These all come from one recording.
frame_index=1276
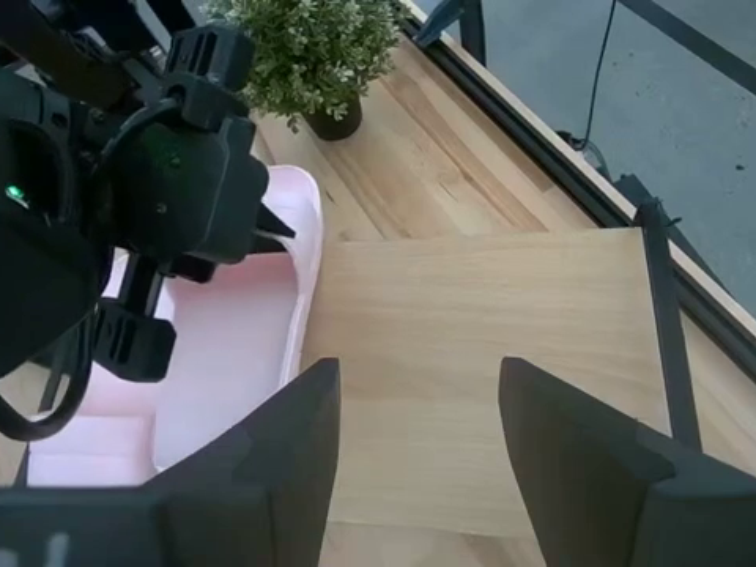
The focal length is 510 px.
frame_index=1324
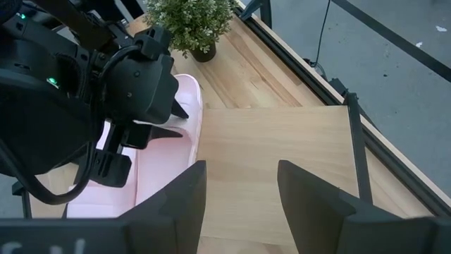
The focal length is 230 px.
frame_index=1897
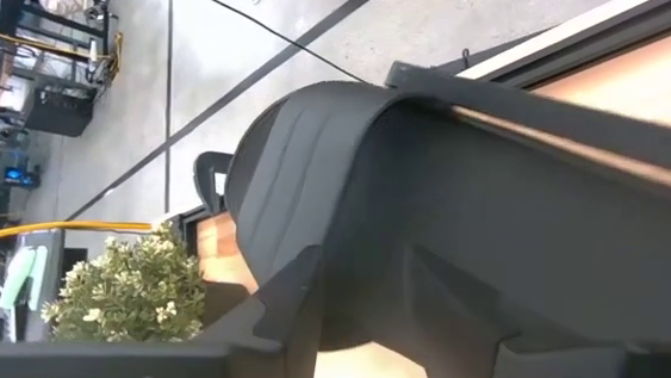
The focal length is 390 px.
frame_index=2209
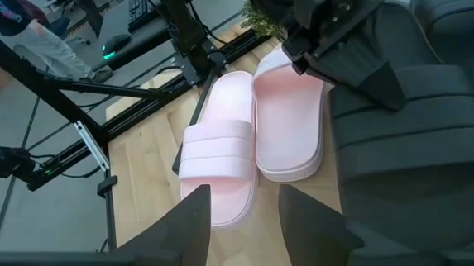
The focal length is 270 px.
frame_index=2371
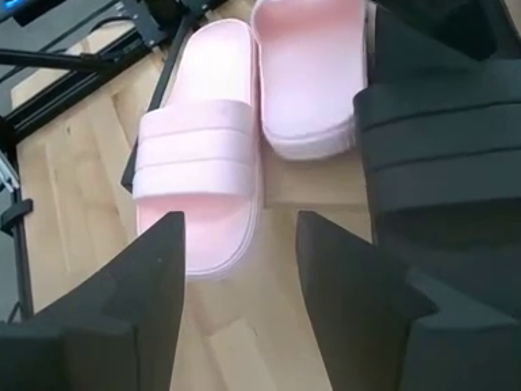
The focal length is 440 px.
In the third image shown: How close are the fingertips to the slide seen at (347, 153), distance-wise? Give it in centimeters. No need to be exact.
That's about 4 centimeters.
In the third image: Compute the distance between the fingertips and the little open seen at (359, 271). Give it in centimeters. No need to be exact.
Estimated at 4 centimeters.
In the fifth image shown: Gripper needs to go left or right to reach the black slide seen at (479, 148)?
Right, that's it.
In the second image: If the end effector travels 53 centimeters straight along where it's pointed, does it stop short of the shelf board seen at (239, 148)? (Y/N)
N
